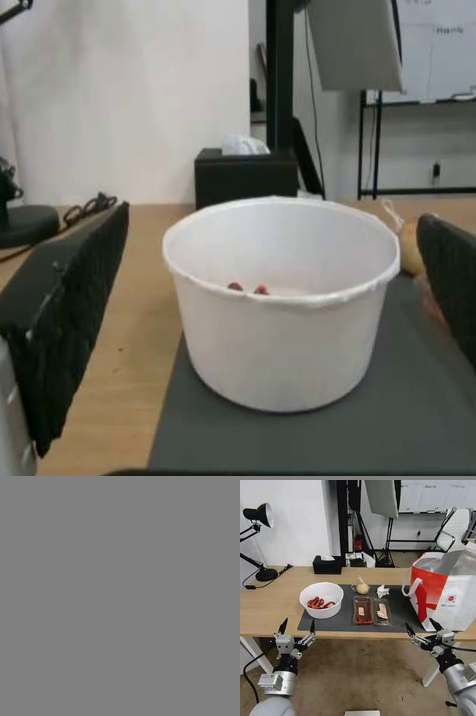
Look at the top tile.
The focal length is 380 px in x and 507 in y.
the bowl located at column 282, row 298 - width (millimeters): 172
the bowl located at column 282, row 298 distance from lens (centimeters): 26.4
